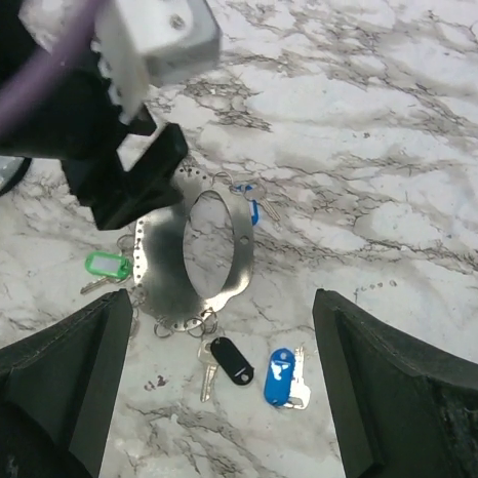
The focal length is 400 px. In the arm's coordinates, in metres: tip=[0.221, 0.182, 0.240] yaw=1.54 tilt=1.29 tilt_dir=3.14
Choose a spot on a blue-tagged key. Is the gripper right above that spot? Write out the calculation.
Blue-tagged key: pixel (281, 361)
Going straight down, the gripper lands at: (254, 374)
Gap right in the picture ~ 0.025 m
Gap up in the picture ~ 0.011 m
Picture right, in the arm's axes = (cos(yaw), sin(yaw)) = (cos(1.54), sin(1.54)) = (0.031, 1.000)
Picture up, in the arm's axes = (-sin(yaw), cos(yaw)) = (-1.000, 0.031)
Move = gap right * picture right + gap up * picture up = 0.025 * (0.031, 1.000) + 0.011 * (-1.000, 0.031) = (-0.010, 0.025) m
New position = tip + move = (0.221, 0.182) + (-0.010, 0.025) = (0.211, 0.207) m
Distance to move = sqrt((-0.010)**2 + 0.025**2) = 0.027 m
Lined up (within 0.02 m)? 0.027 >= 0.02, so no
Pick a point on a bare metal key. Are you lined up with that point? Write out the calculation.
Bare metal key: pixel (206, 358)
Going straight down, the gripper lands at: (254, 374)
Gap right in the picture ~ -0.042 m
Gap up in the picture ~ 0.015 m
Picture right, in the arm's axes = (cos(yaw), sin(yaw)) = (cos(1.54), sin(1.54)) = (0.031, 1.000)
Picture up, in the arm's axes = (-sin(yaw), cos(yaw)) = (-1.000, 0.031)
Move = gap right * picture right + gap up * picture up = -0.042 * (0.031, 1.000) + 0.015 * (-1.000, 0.031) = (-0.016, -0.042) m
New position = tip + move = (0.221, 0.182) + (-0.016, -0.042) = (0.205, 0.140) m
Distance to move = sqrt((-0.016)**2 + (-0.042)**2) = 0.045 m
Lined up (within 0.02 m)? 0.045 >= 0.02, so no
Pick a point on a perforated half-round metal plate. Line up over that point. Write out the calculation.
Perforated half-round metal plate: pixel (172, 300)
Going straight down, the gripper lands at: (254, 374)
Gap right in the picture ~ -0.076 m
Gap up in the picture ~ 0.071 m
Picture right, in the arm's axes = (cos(yaw), sin(yaw)) = (cos(1.54), sin(1.54)) = (0.031, 1.000)
Picture up, in the arm's axes = (-sin(yaw), cos(yaw)) = (-1.000, 0.031)
Move = gap right * picture right + gap up * picture up = -0.076 * (0.031, 1.000) + 0.071 * (-1.000, 0.031) = (-0.073, -0.074) m
New position = tip + move = (0.221, 0.182) + (-0.073, -0.074) = (0.148, 0.108) m
Distance to move = sqrt((-0.073)**2 + (-0.074)**2) = 0.104 m
Lined up already (within 0.02 m)? 0.104 >= 0.02, so no
